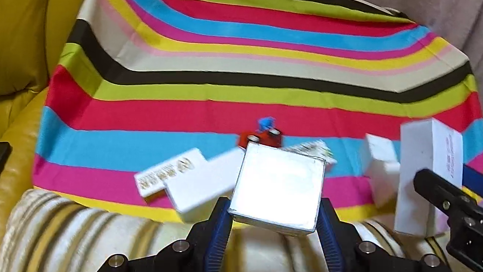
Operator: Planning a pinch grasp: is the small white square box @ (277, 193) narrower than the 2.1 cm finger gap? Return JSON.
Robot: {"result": false}
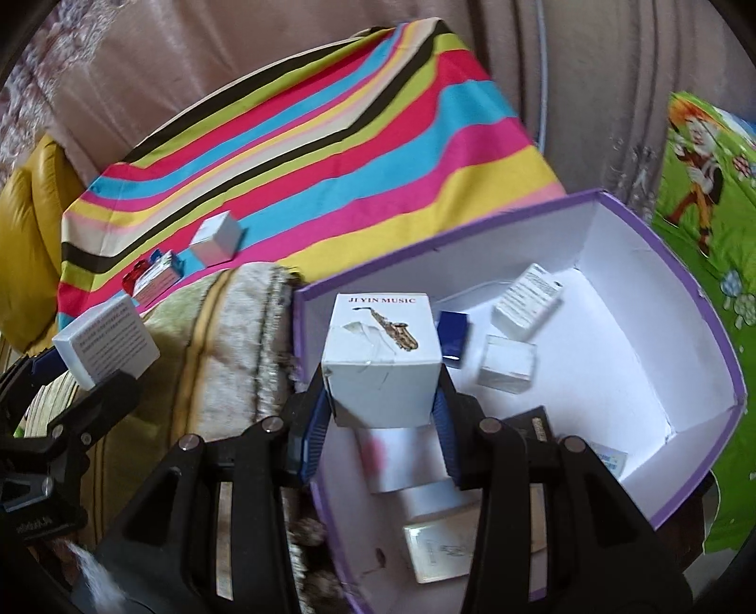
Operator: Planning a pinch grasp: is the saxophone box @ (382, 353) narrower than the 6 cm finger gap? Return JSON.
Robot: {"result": true}
